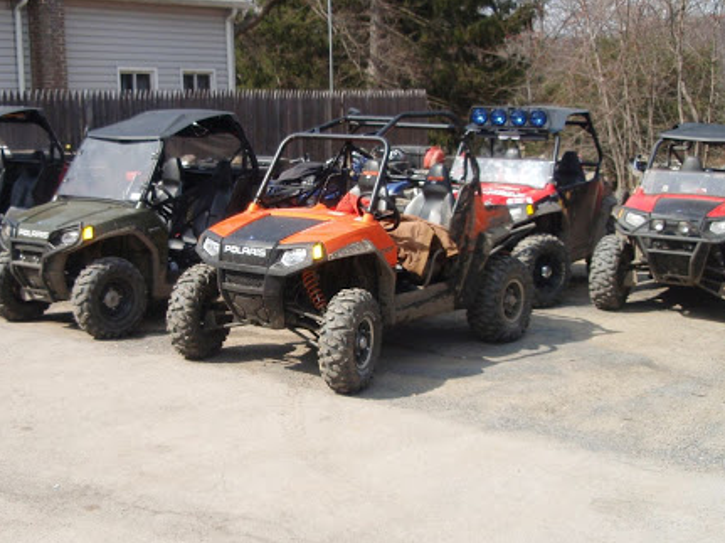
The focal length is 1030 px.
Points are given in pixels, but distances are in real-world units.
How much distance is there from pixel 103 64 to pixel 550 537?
17.2m

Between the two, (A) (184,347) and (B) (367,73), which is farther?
(B) (367,73)

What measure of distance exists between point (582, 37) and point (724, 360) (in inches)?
607

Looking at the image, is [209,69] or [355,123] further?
[209,69]

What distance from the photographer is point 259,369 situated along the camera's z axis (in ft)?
26.6

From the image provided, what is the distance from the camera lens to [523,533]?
5108 mm

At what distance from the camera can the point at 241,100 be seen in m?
17.4

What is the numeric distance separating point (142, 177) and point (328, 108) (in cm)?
977

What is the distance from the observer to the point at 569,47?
24.7 metres

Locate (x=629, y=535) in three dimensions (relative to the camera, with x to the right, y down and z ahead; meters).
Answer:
(1.30, 1.29, 5.11)

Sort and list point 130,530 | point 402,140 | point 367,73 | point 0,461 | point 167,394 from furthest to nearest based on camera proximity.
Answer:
1. point 367,73
2. point 402,140
3. point 167,394
4. point 0,461
5. point 130,530

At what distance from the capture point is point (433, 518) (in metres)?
5.27

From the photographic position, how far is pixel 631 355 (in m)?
8.67

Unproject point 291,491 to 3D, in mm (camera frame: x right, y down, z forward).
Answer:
(-385, 1198, 5609)

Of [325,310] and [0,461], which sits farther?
[325,310]

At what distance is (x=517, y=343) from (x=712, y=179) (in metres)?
3.07

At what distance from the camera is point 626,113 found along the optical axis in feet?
70.3

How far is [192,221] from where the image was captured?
10.2 m

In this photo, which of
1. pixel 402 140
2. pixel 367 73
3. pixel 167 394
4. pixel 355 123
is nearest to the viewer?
pixel 167 394

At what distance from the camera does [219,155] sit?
10601mm

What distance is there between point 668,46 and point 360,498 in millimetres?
17838

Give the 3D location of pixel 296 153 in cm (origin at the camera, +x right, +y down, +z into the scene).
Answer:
(-115, -206, 1803)

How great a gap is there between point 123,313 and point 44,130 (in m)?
3.61
